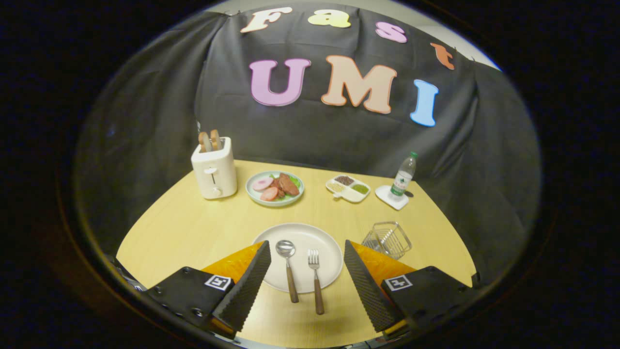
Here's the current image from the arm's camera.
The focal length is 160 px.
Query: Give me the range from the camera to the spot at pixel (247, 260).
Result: 9.7 centimeters.
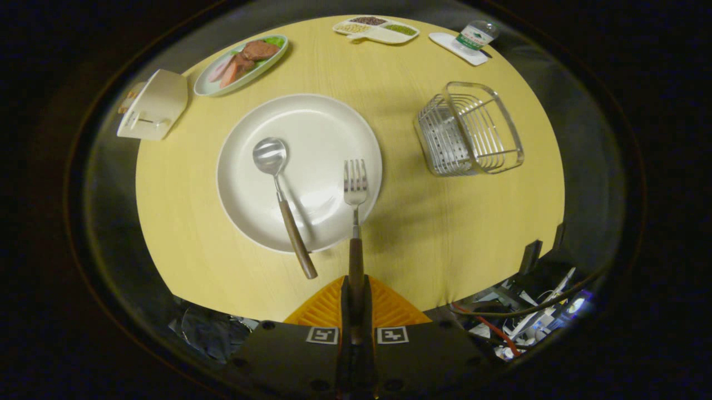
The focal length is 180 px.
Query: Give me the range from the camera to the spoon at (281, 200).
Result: 20.6 centimeters.
